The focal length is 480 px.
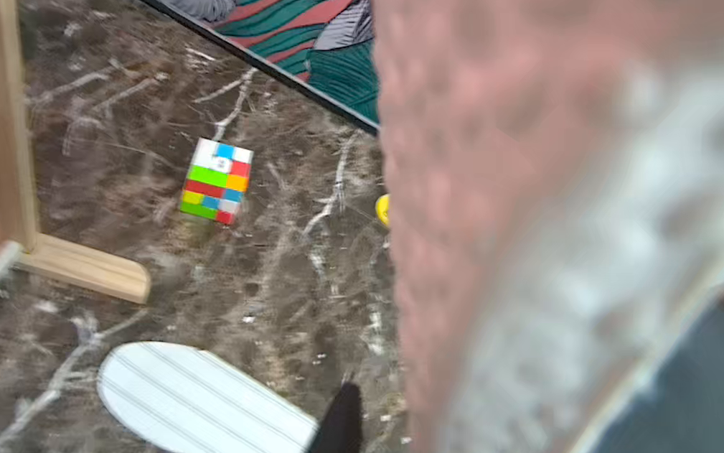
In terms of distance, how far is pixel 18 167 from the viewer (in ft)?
1.275

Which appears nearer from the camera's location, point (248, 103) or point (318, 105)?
point (248, 103)

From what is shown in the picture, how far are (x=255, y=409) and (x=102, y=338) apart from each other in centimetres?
14.3

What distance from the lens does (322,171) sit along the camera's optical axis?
2.136 ft

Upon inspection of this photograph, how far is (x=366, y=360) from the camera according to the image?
1.747 ft

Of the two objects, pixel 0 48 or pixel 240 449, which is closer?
pixel 0 48

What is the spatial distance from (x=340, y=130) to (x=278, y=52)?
0.623 feet

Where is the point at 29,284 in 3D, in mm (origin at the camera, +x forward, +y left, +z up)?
(471, 285, -41)

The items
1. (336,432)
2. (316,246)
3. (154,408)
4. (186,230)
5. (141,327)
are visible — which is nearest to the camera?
(336,432)

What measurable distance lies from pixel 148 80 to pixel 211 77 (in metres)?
0.078

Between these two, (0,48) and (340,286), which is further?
(340,286)

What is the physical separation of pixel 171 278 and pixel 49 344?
0.102 metres

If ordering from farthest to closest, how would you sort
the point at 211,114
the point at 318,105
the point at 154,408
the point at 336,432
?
the point at 318,105 > the point at 211,114 > the point at 154,408 > the point at 336,432

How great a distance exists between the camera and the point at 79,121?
1.881 ft

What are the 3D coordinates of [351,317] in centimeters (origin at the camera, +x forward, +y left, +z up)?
(55.4, 0.9, -8.7)

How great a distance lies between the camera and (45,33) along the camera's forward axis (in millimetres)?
624

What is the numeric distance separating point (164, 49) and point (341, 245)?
0.364m

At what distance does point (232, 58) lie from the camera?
713 millimetres

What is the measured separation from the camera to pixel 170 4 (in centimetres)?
80.3

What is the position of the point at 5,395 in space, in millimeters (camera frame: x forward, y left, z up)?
(426, 265, -113)

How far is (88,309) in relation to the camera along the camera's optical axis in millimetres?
475

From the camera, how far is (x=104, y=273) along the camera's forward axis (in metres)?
0.483

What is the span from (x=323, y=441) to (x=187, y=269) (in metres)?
0.468
